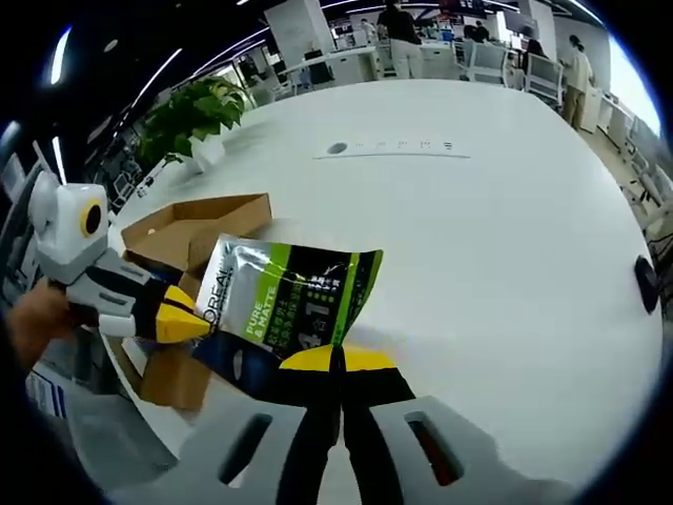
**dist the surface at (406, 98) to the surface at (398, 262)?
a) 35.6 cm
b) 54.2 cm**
b) 54.2 cm

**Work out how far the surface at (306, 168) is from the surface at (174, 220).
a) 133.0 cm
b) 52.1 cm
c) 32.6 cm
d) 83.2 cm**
c) 32.6 cm

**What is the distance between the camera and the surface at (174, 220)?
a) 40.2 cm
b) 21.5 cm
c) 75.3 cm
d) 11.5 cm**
a) 40.2 cm

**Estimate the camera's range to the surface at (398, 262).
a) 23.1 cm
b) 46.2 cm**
a) 23.1 cm

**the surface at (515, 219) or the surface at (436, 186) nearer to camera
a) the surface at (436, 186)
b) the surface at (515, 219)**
b) the surface at (515, 219)

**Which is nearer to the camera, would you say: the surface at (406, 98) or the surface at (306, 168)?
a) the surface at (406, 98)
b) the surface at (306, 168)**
b) the surface at (306, 168)

